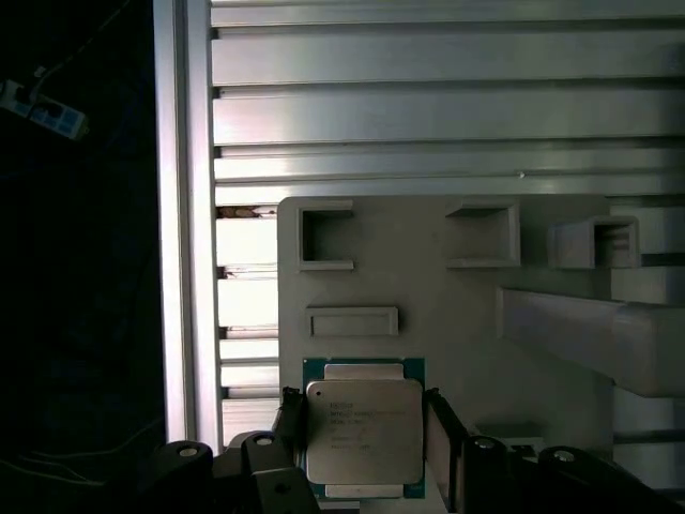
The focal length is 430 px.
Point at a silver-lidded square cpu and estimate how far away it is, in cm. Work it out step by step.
Position in the image: (365, 438)
Opposite edges: (364, 380), (364, 484)
Size in pixels = 484 − 380 = 104 px
Actual size ≈ 3.7 cm
Distance = focal length × actual size ÷ size in pixels = 430 × 3.7 ÷ 104 = 15.3 cm
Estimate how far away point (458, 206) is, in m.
0.242
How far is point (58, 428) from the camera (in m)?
1.109
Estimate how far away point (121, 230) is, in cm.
110.9
